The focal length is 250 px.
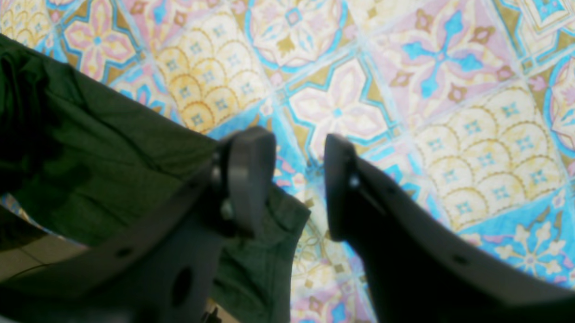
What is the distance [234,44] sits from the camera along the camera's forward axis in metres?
0.224

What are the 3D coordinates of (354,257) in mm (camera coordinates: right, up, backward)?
(61, -86, -227)

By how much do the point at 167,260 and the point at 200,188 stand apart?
2.6 cm

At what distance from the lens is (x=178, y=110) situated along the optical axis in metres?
0.242

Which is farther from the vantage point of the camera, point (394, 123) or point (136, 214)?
point (136, 214)

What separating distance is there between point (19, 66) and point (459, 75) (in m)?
0.418

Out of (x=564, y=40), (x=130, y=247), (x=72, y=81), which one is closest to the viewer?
(x=130, y=247)

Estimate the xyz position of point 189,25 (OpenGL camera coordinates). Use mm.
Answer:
(-88, 123, -230)

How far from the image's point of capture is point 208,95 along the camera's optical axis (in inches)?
9.24

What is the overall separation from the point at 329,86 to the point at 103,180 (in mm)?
245

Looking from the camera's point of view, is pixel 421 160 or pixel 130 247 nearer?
pixel 130 247

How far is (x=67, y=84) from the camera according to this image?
0.257 m

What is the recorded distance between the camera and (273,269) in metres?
0.239

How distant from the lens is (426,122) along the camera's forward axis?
0.205 m

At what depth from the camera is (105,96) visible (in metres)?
0.253

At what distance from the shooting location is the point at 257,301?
24.3 cm

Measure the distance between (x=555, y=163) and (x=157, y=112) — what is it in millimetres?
340

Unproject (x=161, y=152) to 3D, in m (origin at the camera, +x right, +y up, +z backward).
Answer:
(-0.123, 0.009, -0.248)

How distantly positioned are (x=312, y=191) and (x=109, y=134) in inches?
8.26

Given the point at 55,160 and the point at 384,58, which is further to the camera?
the point at 55,160

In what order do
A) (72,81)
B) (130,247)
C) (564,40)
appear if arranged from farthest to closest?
1. (72,81)
2. (564,40)
3. (130,247)

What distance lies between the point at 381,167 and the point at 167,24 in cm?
23.0

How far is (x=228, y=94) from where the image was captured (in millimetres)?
231
